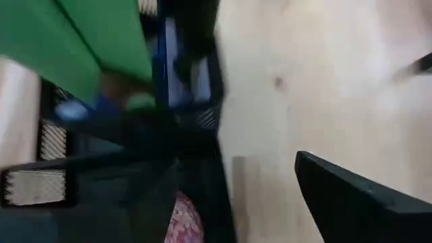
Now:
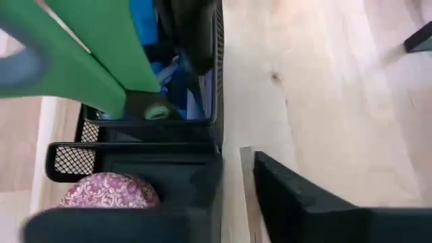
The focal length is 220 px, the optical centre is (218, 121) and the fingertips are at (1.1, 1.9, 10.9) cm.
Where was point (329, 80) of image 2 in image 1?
[335, 89]
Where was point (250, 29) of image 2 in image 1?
[257, 27]
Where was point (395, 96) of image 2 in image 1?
[403, 115]
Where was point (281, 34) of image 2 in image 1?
[289, 36]
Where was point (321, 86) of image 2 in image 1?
[327, 95]
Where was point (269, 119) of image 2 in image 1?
[268, 126]
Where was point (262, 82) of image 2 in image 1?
[264, 86]
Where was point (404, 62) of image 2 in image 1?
[414, 83]
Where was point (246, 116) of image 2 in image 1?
[242, 121]
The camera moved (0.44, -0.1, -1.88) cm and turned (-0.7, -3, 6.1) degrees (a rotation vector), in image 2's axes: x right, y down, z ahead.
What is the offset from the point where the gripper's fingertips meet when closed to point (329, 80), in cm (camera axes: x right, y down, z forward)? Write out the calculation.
Same point in image 1: (335, 89)
Lens distortion: small
Without the rotation = (335, 89) rotated by (0.7, 3, -6.1) degrees = (346, 72)
Disparity in x = 346 - 329 = 17 px
Pixels from centre = 346 - 218 = 128 px
Depth = (focal length * move right - pixels from centre * move ahead) / disparity = (220 * 0.44 - 128 * (-1.88)) / 17 = (96.8 - (-240.64)) / 17 = 337.44 / 17 = 19.8 cm
Right of the camera = (x - centre x) * depth / focal length = (329 - 218) * 19.8 / 220 = 10.0 cm
Down from the camera = (y - centre y) * depth / focal length = (80 - 121) * 19.8 / 220 = -3.7 cm
Offset = (right, down, depth) - fingertips = (10.0, -3.7, 19.8) - (1.1, 1.9, 10.9) = (8.9, -5.6, 8.9) cm
Between the fingers? no
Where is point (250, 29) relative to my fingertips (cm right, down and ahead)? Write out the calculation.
Same point in image 1: (257, 27)
Lens distortion: small
Without the rotation = (257, 27) rotated by (0.7, 3, -6.1) degrees = (259, 19)
Disparity in y = 19 - 29 = -10 px
Pixels from centre = 19 - 121 = -102 px
Depth = (focal length * move down - pixels from centre * move ahead) / disparity = (220 * (-0.1) - (-102) * (-1.88)) / (-10) = (-22 - 191.76) / (-10) = -213.76 / (-10) = 21.4 cm
Right of the camera: about 3.2 cm
Down from the camera: about -9.1 cm
Offset = (right, down, depth) - fingertips = (3.2, -9.1, 21.4) - (1.1, 1.9, 10.9) = (2.1, -11.0, 10.5) cm
Between the fingers? no
